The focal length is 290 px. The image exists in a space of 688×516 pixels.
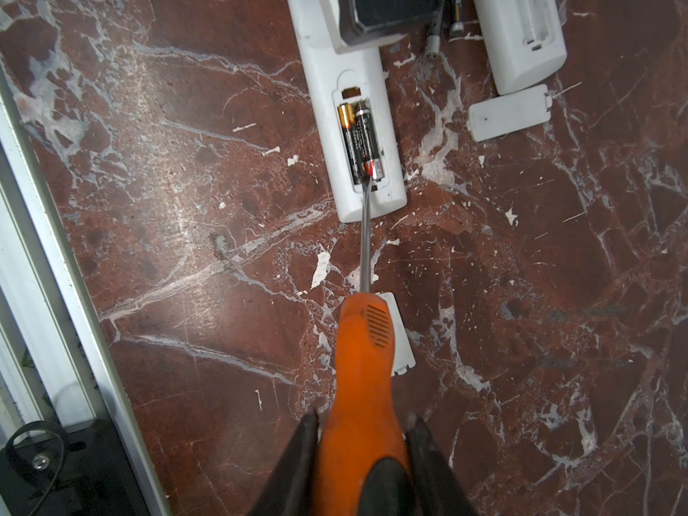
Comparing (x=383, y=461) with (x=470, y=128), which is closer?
(x=383, y=461)

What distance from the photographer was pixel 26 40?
0.175 metres

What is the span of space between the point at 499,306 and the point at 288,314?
175 millimetres

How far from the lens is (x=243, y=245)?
0.206m

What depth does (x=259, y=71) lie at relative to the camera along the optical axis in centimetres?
19.2

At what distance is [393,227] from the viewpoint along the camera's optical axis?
0.219 metres

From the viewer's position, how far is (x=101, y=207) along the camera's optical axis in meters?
0.192

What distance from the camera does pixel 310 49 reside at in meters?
0.175

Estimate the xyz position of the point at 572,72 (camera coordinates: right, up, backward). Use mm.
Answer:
(178, 135, -219)

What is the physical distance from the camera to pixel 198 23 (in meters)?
0.183

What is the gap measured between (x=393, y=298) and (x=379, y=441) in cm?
15.3

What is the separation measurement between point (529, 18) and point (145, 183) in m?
0.277

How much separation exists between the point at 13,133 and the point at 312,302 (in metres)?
0.200

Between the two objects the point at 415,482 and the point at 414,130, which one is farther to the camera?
the point at 414,130

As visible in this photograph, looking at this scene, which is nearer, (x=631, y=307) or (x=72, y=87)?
(x=72, y=87)

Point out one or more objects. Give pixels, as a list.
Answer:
- orange screwdriver (363, 357)

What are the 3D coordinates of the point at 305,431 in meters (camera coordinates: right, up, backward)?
(-0.011, -0.046, -0.082)

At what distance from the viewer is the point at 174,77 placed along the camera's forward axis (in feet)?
0.611
